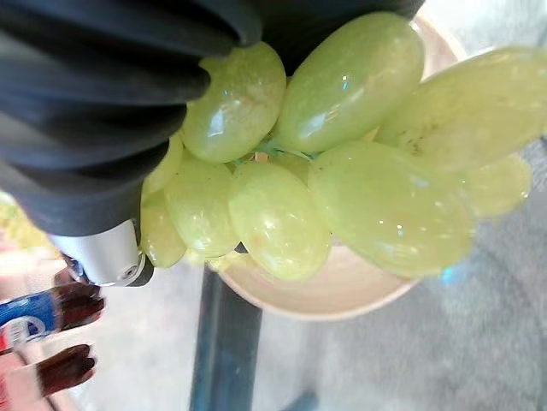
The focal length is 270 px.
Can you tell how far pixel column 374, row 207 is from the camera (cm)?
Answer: 7 cm
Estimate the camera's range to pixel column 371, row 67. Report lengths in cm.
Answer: 7 cm
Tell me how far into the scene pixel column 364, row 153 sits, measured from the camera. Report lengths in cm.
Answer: 8 cm
